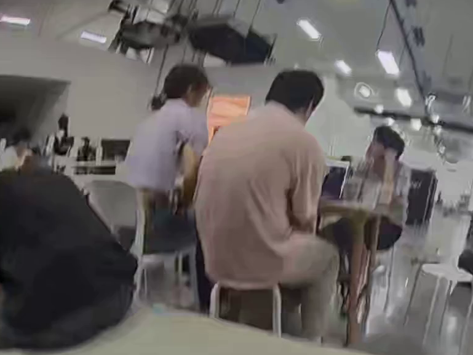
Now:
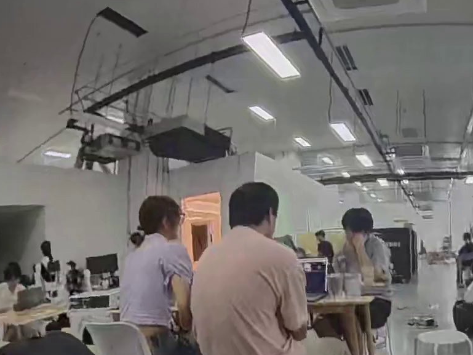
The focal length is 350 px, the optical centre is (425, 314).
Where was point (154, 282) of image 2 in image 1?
[165, 146]
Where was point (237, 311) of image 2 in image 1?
[247, 181]
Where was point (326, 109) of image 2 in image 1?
[376, 38]
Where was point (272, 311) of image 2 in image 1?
[284, 191]
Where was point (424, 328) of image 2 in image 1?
[429, 263]
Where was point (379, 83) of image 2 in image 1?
[435, 25]
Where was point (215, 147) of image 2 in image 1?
[255, 51]
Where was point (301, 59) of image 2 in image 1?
out of view
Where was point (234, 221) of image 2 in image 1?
[265, 97]
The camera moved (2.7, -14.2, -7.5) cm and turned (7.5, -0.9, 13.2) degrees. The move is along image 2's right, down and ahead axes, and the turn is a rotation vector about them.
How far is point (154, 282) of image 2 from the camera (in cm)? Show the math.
Match in image 1: (165, 146)
Lens distortion: too large to triangulate
Estimated depth ≈ 118.5 cm
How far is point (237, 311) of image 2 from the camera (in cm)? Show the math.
Match in image 1: (247, 181)
Lens distortion: too large to triangulate
Estimated depth ≈ 108.6 cm
